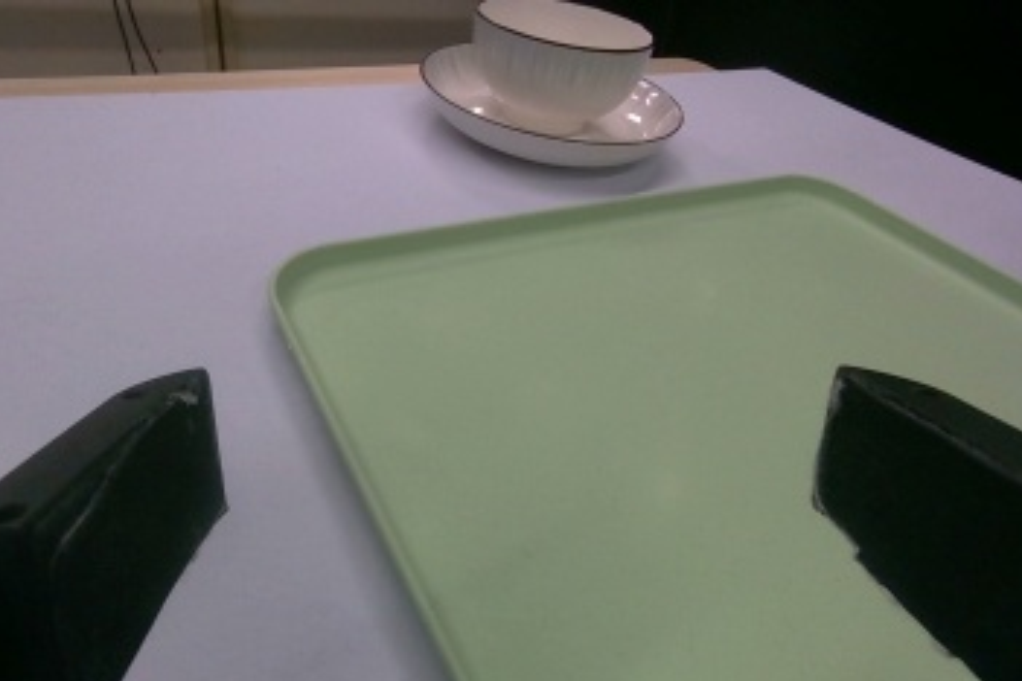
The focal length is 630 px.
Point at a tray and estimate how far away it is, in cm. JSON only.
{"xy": [572, 359], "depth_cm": 25.5}
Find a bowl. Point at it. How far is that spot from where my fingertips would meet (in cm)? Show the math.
Where the fingertips would meet: at (511, 385), depth ≈ 11.2 cm
Bowl: at (563, 50), depth ≈ 35.8 cm
Ahead = object depth - fingertip depth = 35.8 - 11.2 = 24.6 cm
Right of the fingertips ≈ 5.3 cm
Down from the fingertips ≈ -17.6 cm
Total distance = √(ahead² + right² + down²) = √(24.6² + 5.3² + (-17.6)²) = 30.7 cm
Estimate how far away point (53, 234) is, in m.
0.271
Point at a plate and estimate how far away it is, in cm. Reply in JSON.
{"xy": [642, 112], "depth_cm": 45.2}
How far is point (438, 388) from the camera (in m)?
0.232
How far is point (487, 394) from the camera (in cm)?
23.4
